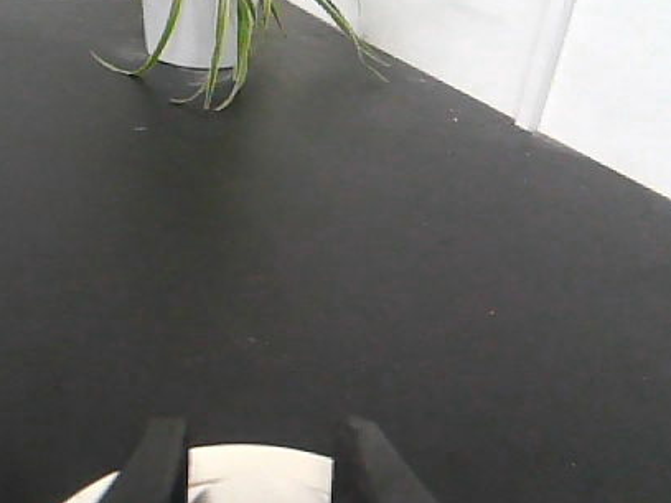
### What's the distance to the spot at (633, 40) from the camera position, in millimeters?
937 millimeters.

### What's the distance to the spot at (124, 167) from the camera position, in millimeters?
809 millimeters.

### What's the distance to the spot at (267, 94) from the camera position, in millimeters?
1060 millimeters.

